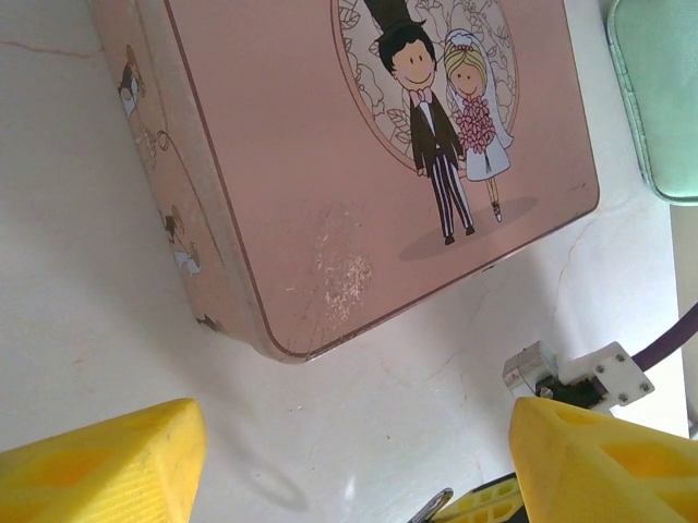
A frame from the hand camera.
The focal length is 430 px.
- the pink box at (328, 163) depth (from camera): 16 cm
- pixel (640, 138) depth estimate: 51 cm
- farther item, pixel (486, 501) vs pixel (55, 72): pixel (486, 501)
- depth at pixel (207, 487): 21 cm
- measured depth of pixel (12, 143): 17 cm
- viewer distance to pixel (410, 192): 18 cm
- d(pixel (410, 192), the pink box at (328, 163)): 4 cm
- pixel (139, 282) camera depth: 19 cm
